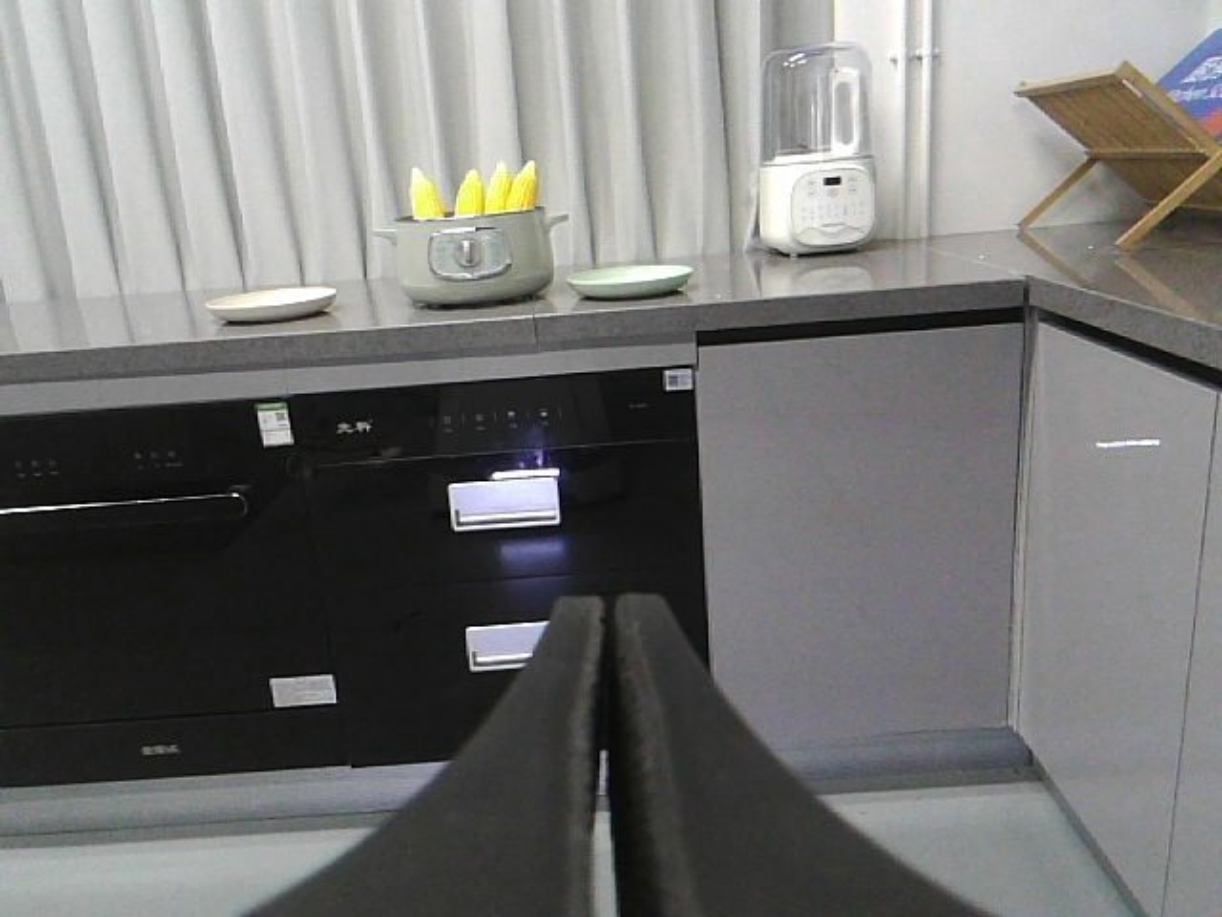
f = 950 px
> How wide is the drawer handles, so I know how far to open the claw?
Something like 0.09 metres.
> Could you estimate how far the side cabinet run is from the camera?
That's 1.14 metres.
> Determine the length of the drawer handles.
It's 0.16 metres long.
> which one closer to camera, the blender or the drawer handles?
The drawer handles is nearer the lens.
